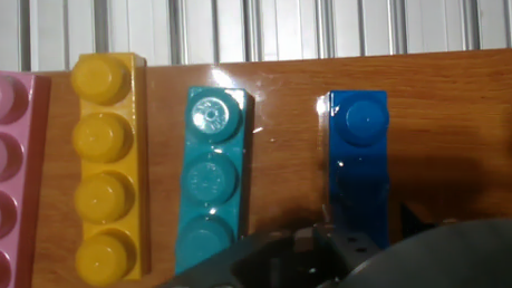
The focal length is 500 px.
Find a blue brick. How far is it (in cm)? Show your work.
Position in the image: (359, 156)
Opposite edges: (329, 169), (387, 169)
Apparent size = 387 - 329 = 58 px
Actual size ≈ 3.0 cm
Distance from the camera = focal length · actual size / apparent size = 500 · 3.0 / 58 = 25.9 cm
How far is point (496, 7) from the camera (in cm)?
31.3
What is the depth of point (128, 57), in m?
0.28
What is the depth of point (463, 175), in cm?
30.5
